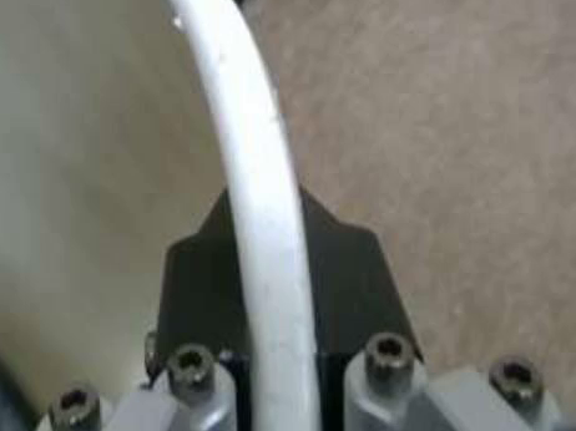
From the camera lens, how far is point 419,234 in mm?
411

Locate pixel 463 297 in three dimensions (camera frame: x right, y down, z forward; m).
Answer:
(0.106, 0.037, 0.390)

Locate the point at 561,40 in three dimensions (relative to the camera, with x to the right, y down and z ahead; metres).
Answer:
(0.178, -0.087, 0.413)

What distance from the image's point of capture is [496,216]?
397 millimetres

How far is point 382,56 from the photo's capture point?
46.3 cm

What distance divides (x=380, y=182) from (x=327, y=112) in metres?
0.064

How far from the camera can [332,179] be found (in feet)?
1.474

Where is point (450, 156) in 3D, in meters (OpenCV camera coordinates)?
(0.107, -0.030, 0.419)

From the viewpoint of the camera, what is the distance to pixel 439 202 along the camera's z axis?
41.3 cm

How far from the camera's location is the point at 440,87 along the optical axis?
0.436 m

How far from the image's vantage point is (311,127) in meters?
0.469

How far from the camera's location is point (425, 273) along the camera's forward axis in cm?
40.3

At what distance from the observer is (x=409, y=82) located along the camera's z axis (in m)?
0.448
